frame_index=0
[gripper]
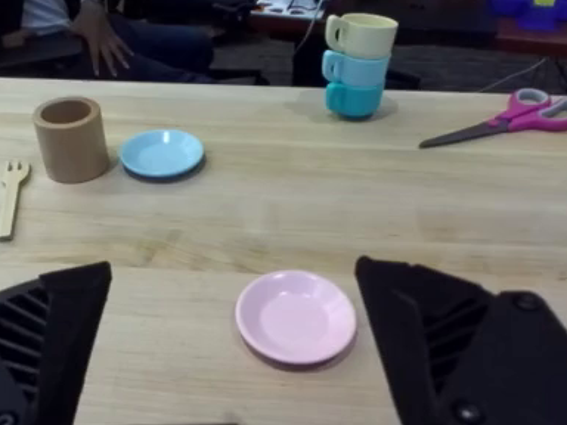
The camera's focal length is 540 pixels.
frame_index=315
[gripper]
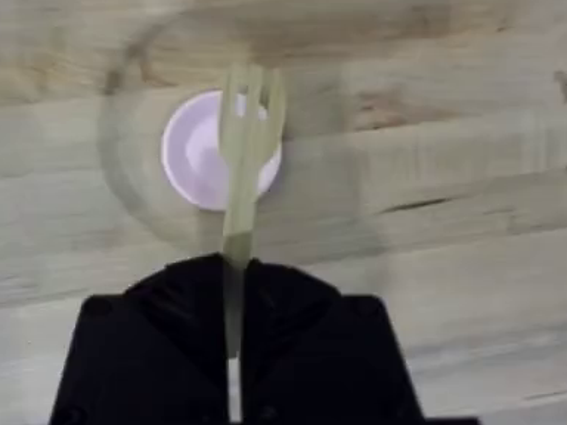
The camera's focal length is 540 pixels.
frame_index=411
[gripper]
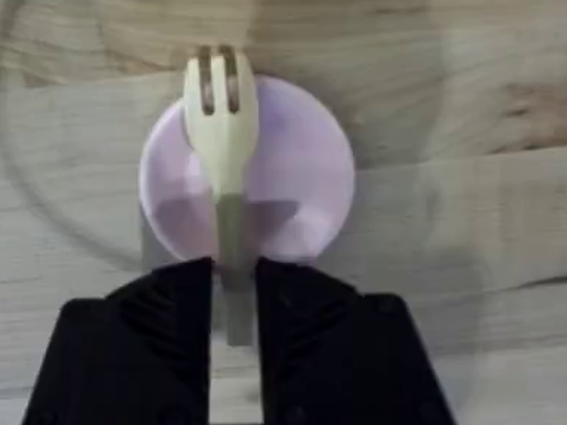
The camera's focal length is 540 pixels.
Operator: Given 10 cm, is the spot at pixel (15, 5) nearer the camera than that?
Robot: no
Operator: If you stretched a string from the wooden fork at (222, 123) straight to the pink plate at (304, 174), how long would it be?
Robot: About 4 cm.
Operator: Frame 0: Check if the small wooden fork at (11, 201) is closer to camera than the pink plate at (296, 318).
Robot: no
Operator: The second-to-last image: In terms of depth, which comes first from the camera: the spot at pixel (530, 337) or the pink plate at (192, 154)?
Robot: Should be the pink plate at (192, 154).
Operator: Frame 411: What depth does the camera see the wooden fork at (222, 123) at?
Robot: Somewhere near 20 cm.
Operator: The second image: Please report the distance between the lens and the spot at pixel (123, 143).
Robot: Its depth is about 35 cm.
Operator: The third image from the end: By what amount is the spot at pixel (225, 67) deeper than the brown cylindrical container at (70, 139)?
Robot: 192 cm more distance.
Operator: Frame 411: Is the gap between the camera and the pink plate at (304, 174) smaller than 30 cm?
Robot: yes
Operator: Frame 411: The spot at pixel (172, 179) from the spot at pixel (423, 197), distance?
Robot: It comes to 10 cm.
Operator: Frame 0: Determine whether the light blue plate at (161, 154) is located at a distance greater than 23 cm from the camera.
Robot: yes
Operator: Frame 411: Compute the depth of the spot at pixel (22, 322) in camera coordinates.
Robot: Estimated at 22 cm.
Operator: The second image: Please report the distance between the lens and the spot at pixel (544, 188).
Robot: Roughly 41 cm from the viewpoint.
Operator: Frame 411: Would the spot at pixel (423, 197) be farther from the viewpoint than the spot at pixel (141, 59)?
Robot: yes
